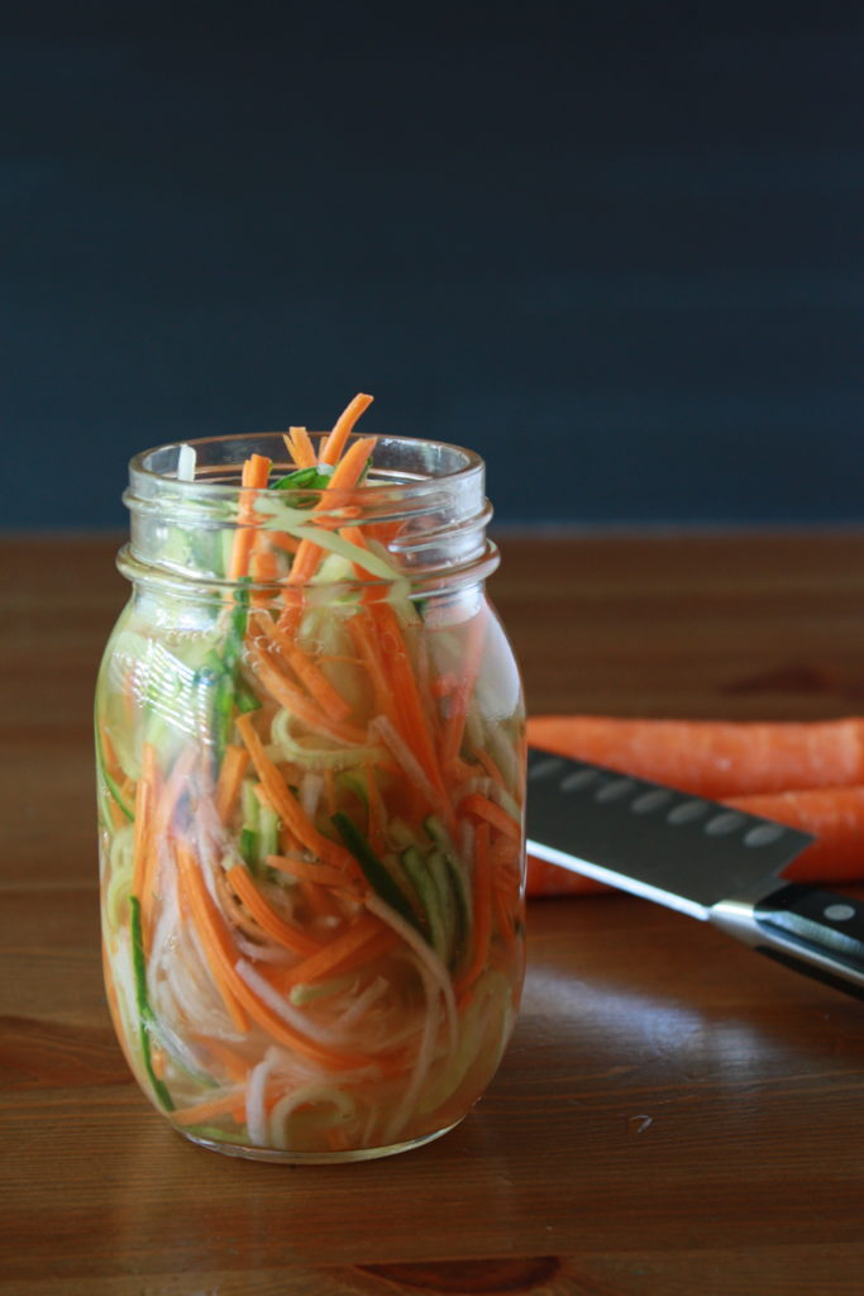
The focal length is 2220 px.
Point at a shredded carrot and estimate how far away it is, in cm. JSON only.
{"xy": [237, 985], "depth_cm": 41.1}
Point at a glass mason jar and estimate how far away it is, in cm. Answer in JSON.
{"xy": [309, 803], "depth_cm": 40.3}
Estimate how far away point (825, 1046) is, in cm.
47.0
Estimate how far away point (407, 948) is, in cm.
41.1
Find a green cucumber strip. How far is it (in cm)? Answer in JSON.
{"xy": [143, 1000], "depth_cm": 42.6}
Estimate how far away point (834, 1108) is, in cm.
44.4
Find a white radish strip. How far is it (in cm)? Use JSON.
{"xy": [421, 1056], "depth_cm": 41.7}
